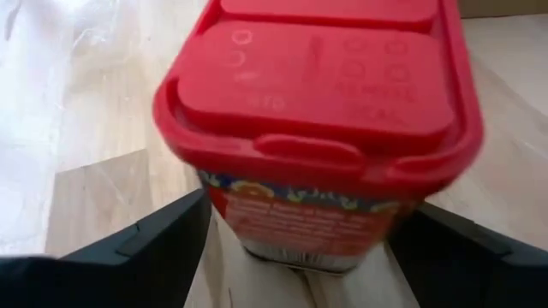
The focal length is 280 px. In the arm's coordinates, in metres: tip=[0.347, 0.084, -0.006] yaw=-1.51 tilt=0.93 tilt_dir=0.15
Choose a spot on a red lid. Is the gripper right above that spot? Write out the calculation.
Red lid: pixel (317, 94)
Where the gripper would land: (301, 202)
Offset right in the picture: about 0.006 m
Offset up in the picture: about -0.006 m (as if seen from straight overhead; perspective puts the point's pixel above the landing spot)
Picture right, in the arm's axes = (cos(yaw), sin(yaw)) = (cos(-1.51), sin(-1.51)) = (0.061, -0.998)
Picture up, in the arm's axes = (-sin(yaw), cos(yaw)) = (0.998, 0.061)
Move = offset right * picture right + offset up * picture up = 0.006 * (0.061, -0.998) + (-0.006) * (0.998, 0.061) = (-0.006, -0.006) m
Target = tip + move = (0.347, 0.084) + (-0.006, -0.006) = (0.341, 0.078) m
Distance to move = sqrt((-0.006)^2 + (-0.006)^2) = 0.008 m
Lined up (within 0.02 m)? 0.008 < 0.02, so yes
